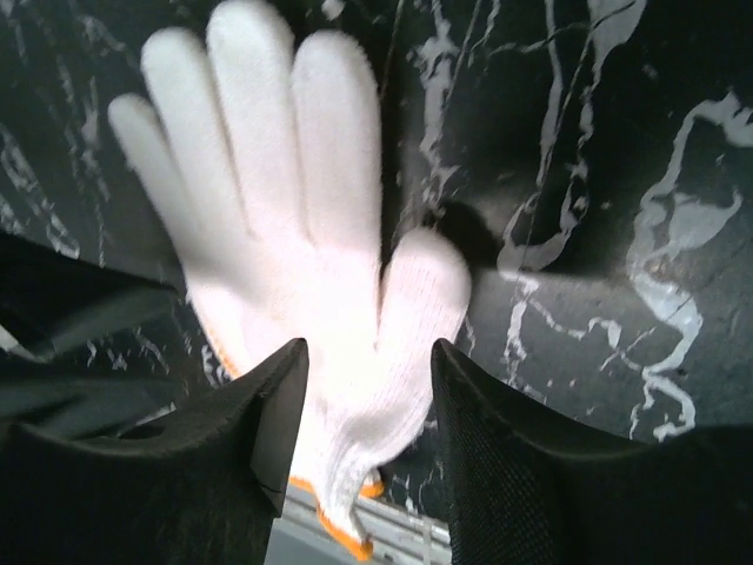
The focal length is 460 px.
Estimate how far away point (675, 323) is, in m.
0.145
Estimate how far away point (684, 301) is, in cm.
14.0
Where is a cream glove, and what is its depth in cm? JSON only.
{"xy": [260, 173], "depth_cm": 16.9}
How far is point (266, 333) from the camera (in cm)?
21.3
